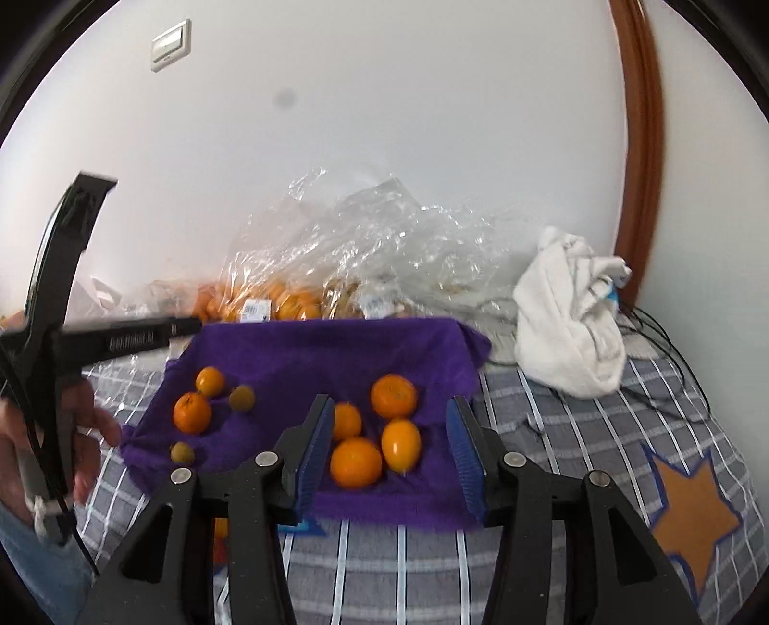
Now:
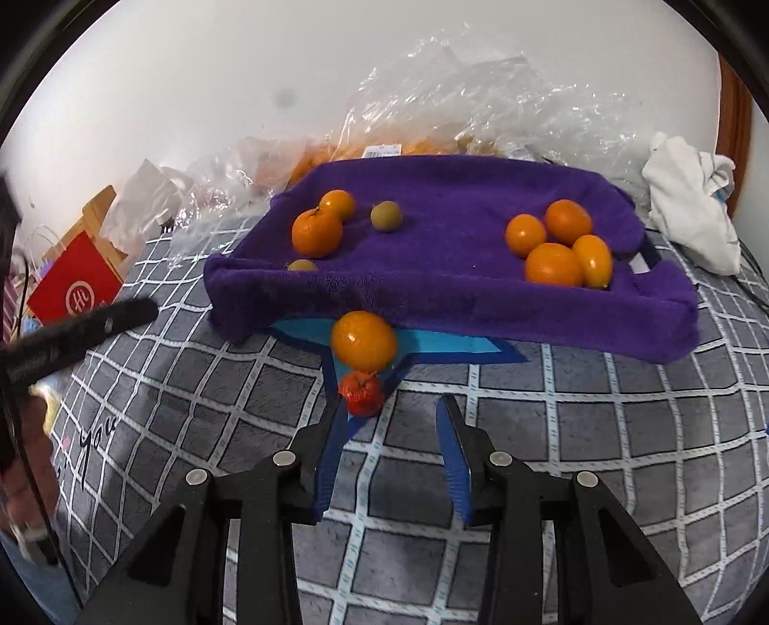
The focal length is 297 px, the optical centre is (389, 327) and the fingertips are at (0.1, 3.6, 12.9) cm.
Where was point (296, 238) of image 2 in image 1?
[177, 422]
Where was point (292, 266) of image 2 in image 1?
[174, 450]
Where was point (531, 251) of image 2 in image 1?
[339, 446]
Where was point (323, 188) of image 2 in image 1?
[201, 359]
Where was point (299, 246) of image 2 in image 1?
[179, 428]
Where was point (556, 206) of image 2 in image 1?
[380, 386]
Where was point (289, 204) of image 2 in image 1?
[176, 376]
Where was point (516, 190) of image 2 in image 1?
[366, 349]
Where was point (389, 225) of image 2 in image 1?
[243, 408]
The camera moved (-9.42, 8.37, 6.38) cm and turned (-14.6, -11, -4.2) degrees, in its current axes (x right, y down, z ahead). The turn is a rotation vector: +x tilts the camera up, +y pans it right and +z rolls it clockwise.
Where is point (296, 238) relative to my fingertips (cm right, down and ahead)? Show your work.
Same point in image 1: (177, 422)
Lens distortion: too large to triangulate
Depth by eye ≈ 21.6 cm
Right of the camera ≈ -7.2 cm
Down from the camera ≈ -6.9 cm
From the fingertips = (right, down, depth) - fingertips = (-7.2, -6.9, 21.6) - (0.1, 3.6, 12.9) = (-7.3, -10.5, 8.7) cm
Between the fingers? no
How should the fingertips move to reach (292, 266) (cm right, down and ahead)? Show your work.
Same point in image 1: (174, 450)
Lens distortion: too large to triangulate
Depth by eye ≈ 19.6 cm
Right of the camera ≈ -6.8 cm
Down from the camera ≈ -4.3 cm
From the fingertips = (right, down, depth) - fingertips = (-6.8, -4.3, 19.6) - (0.1, 3.6, 12.9) = (-6.9, -7.9, 6.7) cm
Between the fingers? no
